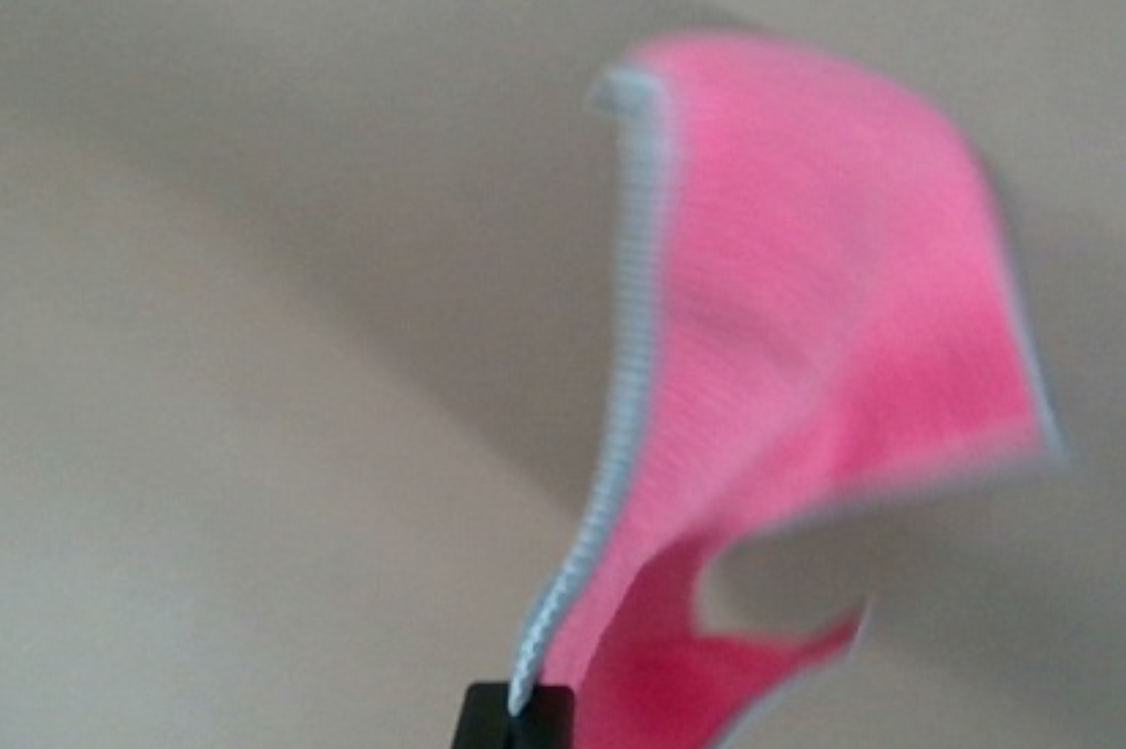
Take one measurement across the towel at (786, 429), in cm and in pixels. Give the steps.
Actual size ≈ 14.2 cm
Edges: (606, 403), (1012, 462)
Apparent size = sqrt((1012 - 606)^2 + (462 - 403)^2) = 410 px
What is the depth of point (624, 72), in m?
0.347
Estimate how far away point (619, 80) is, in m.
0.348
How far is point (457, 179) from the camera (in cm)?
37.0
